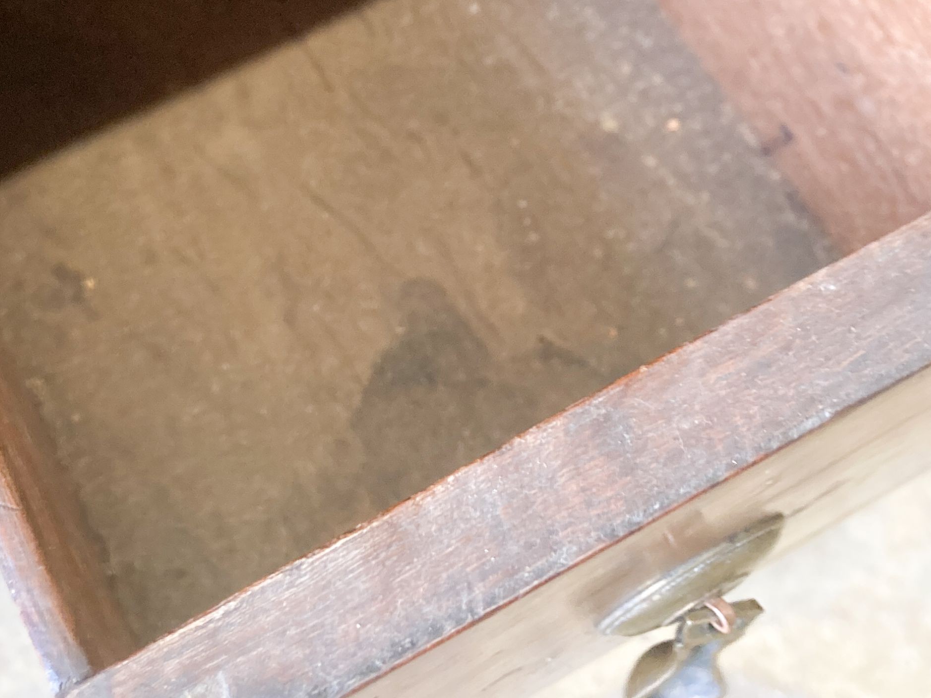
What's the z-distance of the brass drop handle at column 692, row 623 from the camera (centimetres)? Approx. 44.0cm
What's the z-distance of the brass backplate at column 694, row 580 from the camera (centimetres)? Approx. 39.2cm
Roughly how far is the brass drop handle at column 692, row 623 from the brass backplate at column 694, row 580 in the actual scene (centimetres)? Approx. 5.3cm
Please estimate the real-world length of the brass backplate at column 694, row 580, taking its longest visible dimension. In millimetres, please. Approx. 39mm
